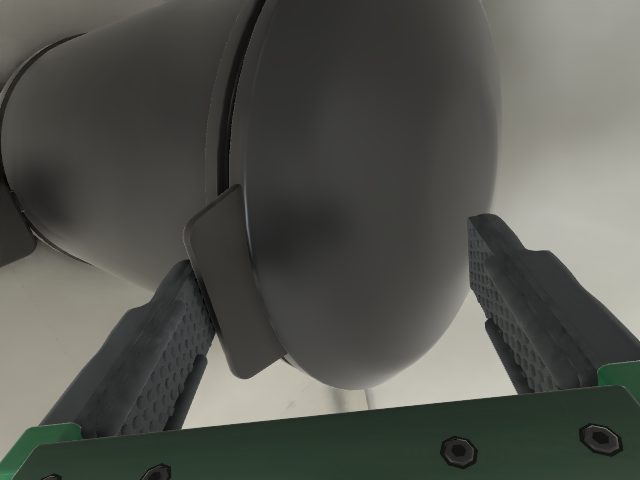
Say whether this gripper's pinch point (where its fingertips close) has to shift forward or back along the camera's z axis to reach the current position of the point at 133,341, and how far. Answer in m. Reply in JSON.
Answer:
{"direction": "back", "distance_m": 0.042}

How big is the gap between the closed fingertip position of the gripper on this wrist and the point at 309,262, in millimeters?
11

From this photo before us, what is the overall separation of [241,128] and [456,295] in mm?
171

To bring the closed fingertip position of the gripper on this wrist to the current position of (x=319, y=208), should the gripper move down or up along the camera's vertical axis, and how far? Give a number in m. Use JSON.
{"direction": "up", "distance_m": 0.023}

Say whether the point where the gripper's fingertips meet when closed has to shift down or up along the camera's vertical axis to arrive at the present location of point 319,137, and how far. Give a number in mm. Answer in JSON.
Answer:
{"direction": "up", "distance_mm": 48}

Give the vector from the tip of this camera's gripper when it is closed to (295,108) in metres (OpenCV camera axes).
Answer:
(-0.014, -0.057, -0.008)

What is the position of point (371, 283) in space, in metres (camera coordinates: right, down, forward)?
(0.022, 0.019, 0.180)

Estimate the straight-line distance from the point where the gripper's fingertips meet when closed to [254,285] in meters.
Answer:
0.031

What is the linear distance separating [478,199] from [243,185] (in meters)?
0.148

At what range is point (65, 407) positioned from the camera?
0.092m

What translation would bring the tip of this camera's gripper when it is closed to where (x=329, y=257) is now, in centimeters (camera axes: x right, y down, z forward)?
(-0.2, -0.5, 0.8)

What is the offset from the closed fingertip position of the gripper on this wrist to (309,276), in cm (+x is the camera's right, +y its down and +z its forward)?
(-1.0, 0.3, 0.7)

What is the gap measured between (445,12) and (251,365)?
0.179 meters

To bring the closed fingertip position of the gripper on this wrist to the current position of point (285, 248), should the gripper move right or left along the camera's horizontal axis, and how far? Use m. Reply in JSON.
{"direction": "left", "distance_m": 0.018}

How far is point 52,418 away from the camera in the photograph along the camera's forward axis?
90 millimetres

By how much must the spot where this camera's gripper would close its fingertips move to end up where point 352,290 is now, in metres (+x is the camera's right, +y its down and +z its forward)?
(0.008, 0.010, 0.021)

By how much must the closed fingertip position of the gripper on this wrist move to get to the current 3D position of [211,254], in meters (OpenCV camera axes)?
(-0.042, -0.007, -0.012)

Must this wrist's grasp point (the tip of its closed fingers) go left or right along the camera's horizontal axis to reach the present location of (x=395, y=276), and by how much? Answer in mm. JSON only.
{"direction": "right", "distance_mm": 29}

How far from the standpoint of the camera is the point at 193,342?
0.445 feet

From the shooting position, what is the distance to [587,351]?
0.078 metres
